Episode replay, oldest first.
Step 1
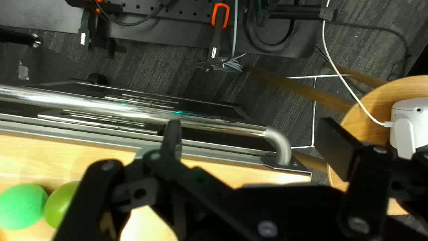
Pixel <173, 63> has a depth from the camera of nine hundred sixty-two millimetres.
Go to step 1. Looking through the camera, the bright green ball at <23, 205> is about three hundred ten millimetres away.
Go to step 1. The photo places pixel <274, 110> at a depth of one thousand nine millimetres.
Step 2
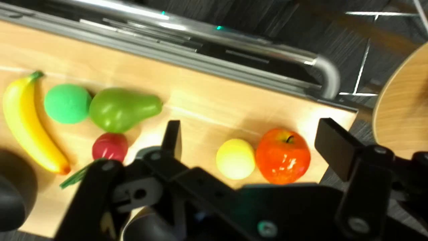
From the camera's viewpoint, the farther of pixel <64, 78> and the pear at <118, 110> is pixel <64, 78>.
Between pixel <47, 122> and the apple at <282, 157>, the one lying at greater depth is pixel <47, 122>.
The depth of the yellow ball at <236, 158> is three hundred fifty-four millimetres.
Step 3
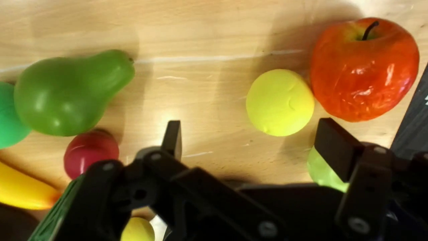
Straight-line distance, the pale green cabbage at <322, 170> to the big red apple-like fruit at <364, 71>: one hundred thirty-two millimetres.
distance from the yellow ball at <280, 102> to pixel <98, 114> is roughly one hundred fifty-seven millimetres
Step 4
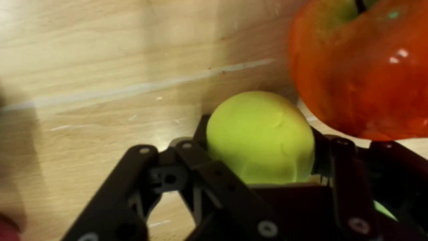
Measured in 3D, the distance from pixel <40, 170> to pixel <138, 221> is one hundred thirty millimetres.
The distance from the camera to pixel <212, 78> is one hundred forty-five millimetres.
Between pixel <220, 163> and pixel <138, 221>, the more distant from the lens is pixel <220, 163>.
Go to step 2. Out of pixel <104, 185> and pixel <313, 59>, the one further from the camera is pixel <313, 59>.
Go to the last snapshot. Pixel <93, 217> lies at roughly seventy-six millimetres from the camera.
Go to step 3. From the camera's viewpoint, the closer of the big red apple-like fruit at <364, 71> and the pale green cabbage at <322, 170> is the big red apple-like fruit.
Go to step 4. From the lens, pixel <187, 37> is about one hundred thirty-three millimetres away.
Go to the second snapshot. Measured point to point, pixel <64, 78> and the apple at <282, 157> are three hundred forty-eight millimetres apart.
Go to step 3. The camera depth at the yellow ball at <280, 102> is two hundred six millimetres.
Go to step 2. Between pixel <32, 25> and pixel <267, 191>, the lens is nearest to pixel <267, 191>.
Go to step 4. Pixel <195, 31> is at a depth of one hundred thirty-two millimetres.
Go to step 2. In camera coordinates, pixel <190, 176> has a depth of ninety millimetres.
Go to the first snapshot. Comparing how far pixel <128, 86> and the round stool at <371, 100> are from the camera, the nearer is the round stool at <371, 100>.
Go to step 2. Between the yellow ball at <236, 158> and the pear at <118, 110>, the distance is one hundred seventy-three millimetres.
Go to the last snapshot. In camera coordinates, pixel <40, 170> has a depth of one hundred sixty-five millimetres.
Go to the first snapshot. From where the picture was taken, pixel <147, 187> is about one hundred two millimetres away.
